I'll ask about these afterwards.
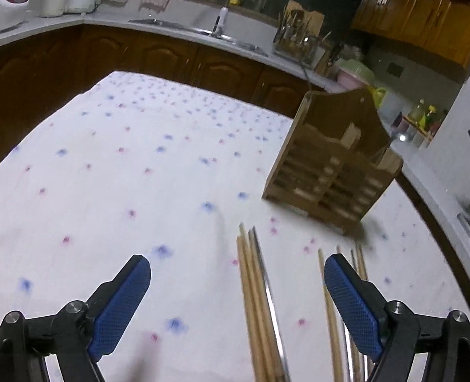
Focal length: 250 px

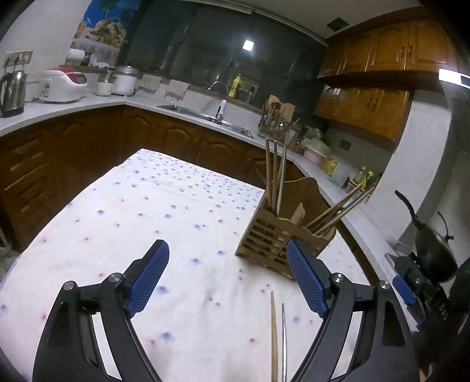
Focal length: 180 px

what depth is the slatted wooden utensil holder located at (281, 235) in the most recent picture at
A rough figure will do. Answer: 29 cm
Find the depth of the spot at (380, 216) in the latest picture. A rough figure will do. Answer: 70 cm
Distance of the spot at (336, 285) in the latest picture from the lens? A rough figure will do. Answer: 6 cm
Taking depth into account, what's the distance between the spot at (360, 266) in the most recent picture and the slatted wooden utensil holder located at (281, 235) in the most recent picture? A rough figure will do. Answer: 39 cm
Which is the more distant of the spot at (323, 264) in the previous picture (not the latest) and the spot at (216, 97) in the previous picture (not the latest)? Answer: the spot at (216, 97) in the previous picture (not the latest)
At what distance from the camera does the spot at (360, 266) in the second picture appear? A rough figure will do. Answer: 42 cm
